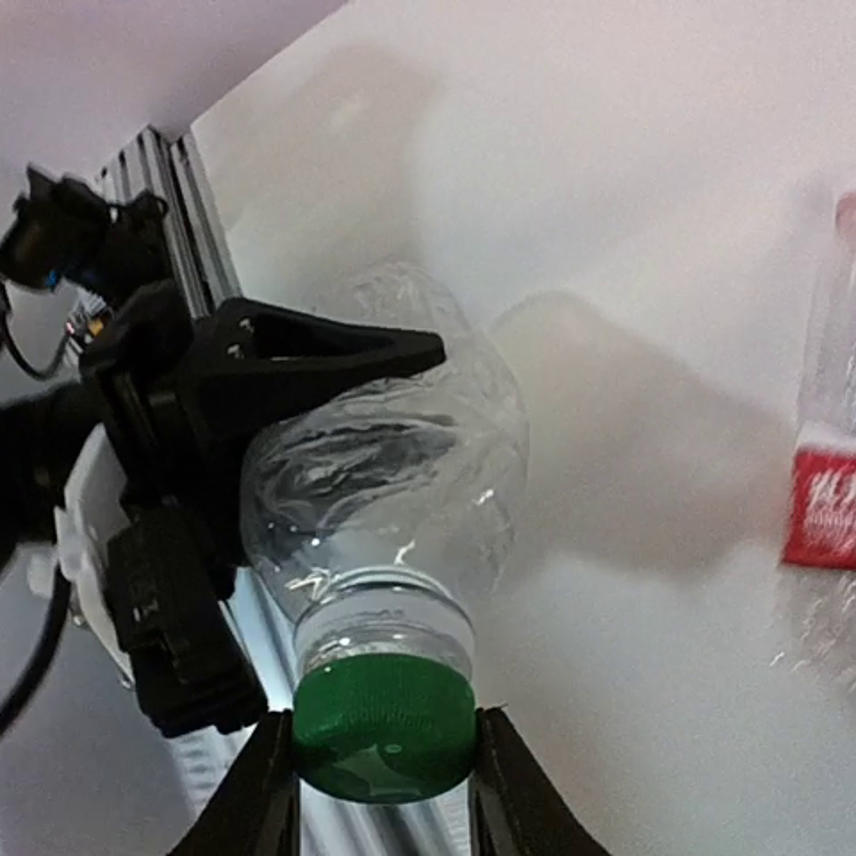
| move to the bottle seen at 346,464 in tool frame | left by 0.8 centimetres, up by 1.2 centimetres and forward by 7.7 centimetres |
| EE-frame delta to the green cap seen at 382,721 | left by 0.0 centimetres, up by 1.3 centimetres and back by 0.6 centimetres |
